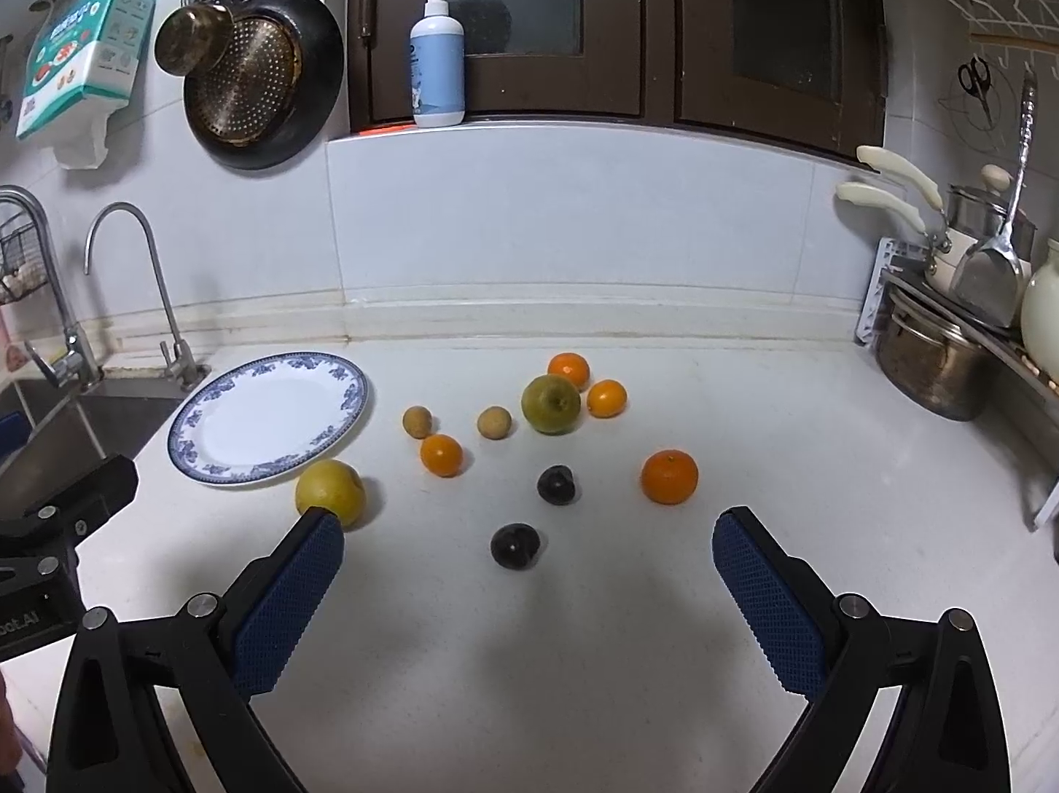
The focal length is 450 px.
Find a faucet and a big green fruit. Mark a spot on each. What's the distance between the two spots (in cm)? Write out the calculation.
Faucet: pixel (179, 365), depth ~ 44.0 cm
Big green fruit: pixel (552, 402), depth ~ 35.8 cm
Offset across the image ~ 45.8 cm
Depth offset = 44.0 - 35.8 = 8.2 cm
Total distance = sqrt(offset across the image**2 + depth offset**2) = sqrt(45.8**2 + 8.2**2) = 46.5 cm
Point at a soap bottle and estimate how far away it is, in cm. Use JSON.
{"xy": [439, 37], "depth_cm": 37.0}
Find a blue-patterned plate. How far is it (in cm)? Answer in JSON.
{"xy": [268, 415], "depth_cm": 39.0}
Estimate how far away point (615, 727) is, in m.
0.171
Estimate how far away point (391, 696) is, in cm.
18.4
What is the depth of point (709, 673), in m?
0.192
